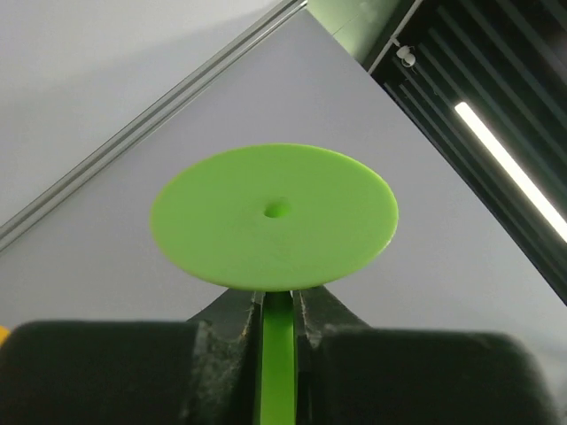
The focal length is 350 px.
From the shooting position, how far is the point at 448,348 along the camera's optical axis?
0.033 meters

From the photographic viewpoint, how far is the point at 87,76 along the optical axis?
499mm

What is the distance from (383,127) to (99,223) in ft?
2.042

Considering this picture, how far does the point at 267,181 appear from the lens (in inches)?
4.37

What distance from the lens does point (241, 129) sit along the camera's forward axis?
0.720m

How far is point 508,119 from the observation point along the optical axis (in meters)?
2.811

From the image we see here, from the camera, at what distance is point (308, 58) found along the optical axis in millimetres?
738

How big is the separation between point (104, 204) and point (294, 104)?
1.451ft

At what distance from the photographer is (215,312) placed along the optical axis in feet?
0.274

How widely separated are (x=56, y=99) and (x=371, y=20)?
3.094m

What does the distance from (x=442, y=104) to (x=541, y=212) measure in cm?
131.0

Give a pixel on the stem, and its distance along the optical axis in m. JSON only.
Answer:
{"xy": [277, 354], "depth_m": 0.094}

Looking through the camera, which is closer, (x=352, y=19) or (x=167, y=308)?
(x=167, y=308)

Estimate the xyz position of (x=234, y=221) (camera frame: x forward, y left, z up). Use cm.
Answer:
(9.6, 1.4, -0.1)

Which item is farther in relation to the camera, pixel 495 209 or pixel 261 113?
pixel 495 209

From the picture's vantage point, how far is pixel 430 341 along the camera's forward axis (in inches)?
1.33

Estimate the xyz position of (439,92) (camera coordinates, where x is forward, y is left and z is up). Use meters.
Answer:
(3.100, -1.398, 1.133)

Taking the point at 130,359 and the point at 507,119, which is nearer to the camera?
the point at 130,359
